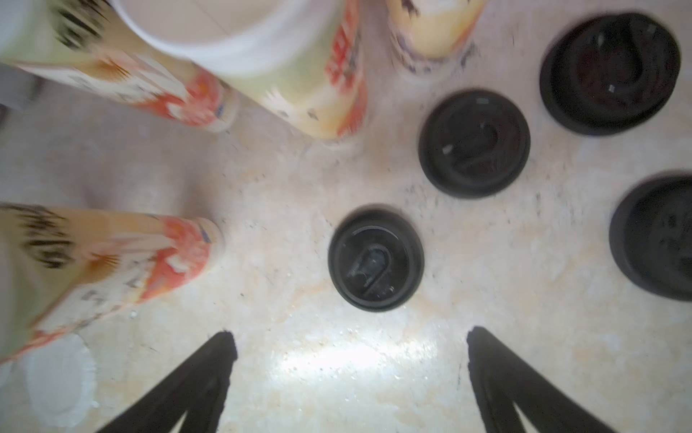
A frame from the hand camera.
in-plane offset from the gripper's centerline to the cup @ (85,262) ... Left 15.3 cm; up 0.2 cm.
lateral correction for the black lid @ (376,248) ... Right.
gripper advance to level with the black lid @ (376,248) ... 11.9 cm.
forward distance from the gripper tips along the gripper's axis to the cup @ (85,262) ... 4.9 cm.
